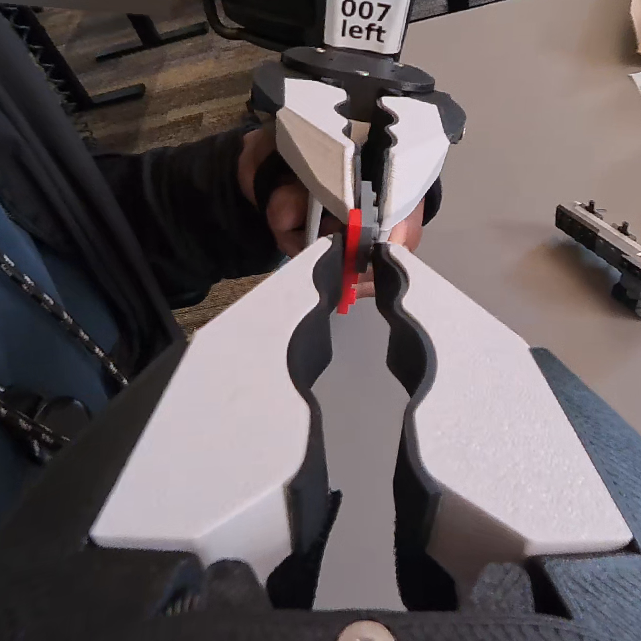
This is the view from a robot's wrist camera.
Q1. Need the farther of pixel x=604, y=128 and pixel x=275, y=428 from the camera.
A1. pixel x=604, y=128

Q2. Give the depth of pixel x=400, y=27 relative to the camera.
A2. about 10.0 inches

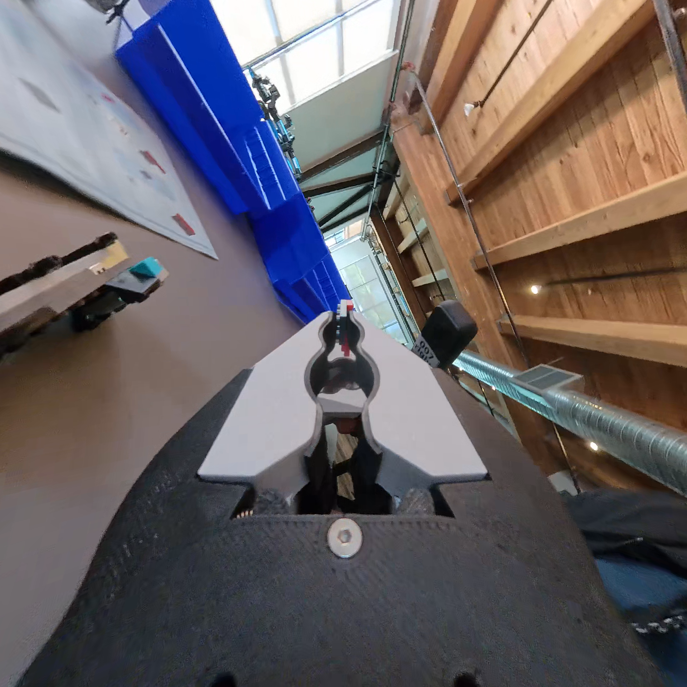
Q3. Need the farther of pixel x=435, y=202 and pixel x=595, y=298 from the camera.
A3. pixel x=435, y=202

Q4. Give the depth of pixel x=685, y=298 relative to the camera.
A4. about 94.8 inches

